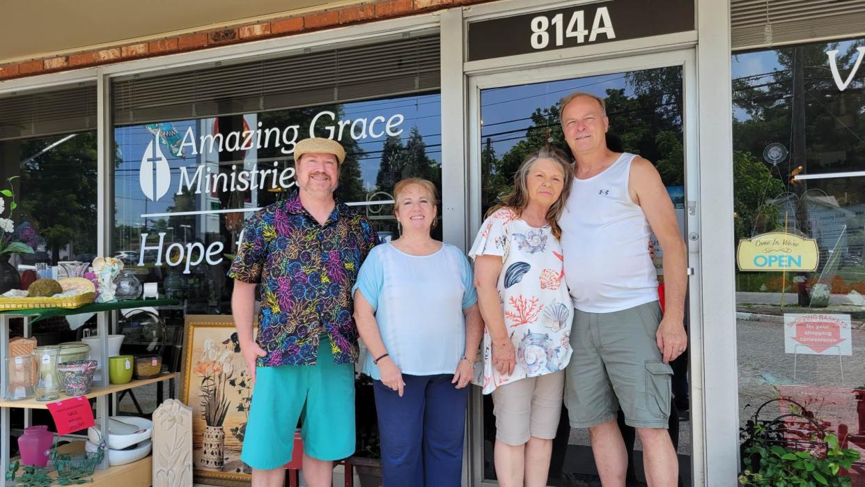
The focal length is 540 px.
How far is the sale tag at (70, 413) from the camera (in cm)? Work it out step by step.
Edge pixels: (53, 420), (92, 409)
Real size: about 17.7 cm
Apparent size = sqrt((92 - 53)^2 + (420 - 409)^2) = 41 px
Distance from the camera = focal length * real size / apparent size = 540 * 17.7 / 41 = 233.1 cm
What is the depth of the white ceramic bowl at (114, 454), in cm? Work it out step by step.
Edge pixels: (85, 451), (151, 451)
Real size: about 32.7 cm
Apparent size = 151 - 85 = 66 px
Distance from the camera = focal length * real size / apparent size = 540 * 32.7 / 66 = 267.5 cm
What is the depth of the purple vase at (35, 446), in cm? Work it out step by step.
Edge pixels: (35, 425), (35, 467)
Real size: about 19.6 cm
Apparent size = 467 - 425 = 42 px
Distance from the camera = focal length * real size / apparent size = 540 * 19.6 / 42 = 252.0 cm
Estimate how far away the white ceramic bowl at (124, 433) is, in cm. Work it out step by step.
Edge pixels: (87, 433), (152, 433)
Real size: about 33.2 cm
Apparent size = 152 - 87 = 65 px
Distance from the camera = focal length * real size / apparent size = 540 * 33.2 / 65 = 275.8 cm
